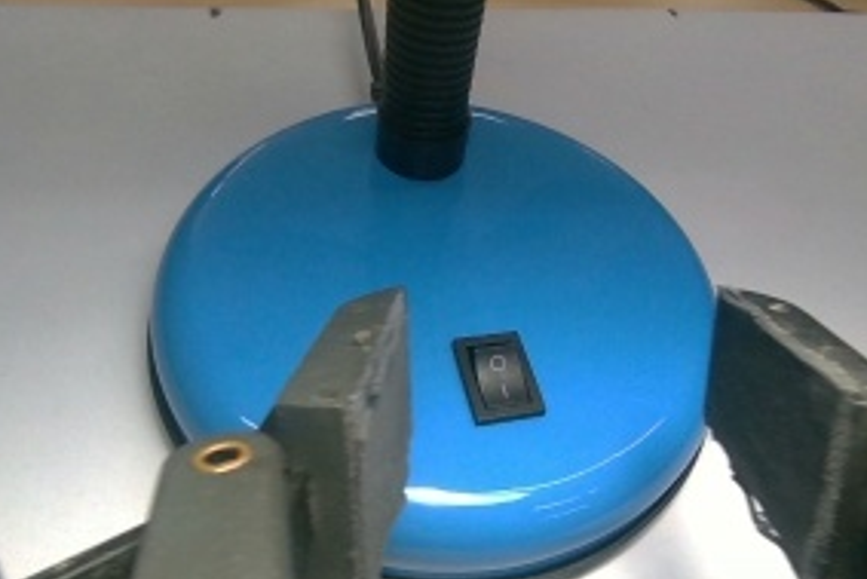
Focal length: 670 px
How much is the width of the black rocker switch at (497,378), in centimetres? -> About 1.4 centimetres
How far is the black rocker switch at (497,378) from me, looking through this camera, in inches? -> About 5.5 inches
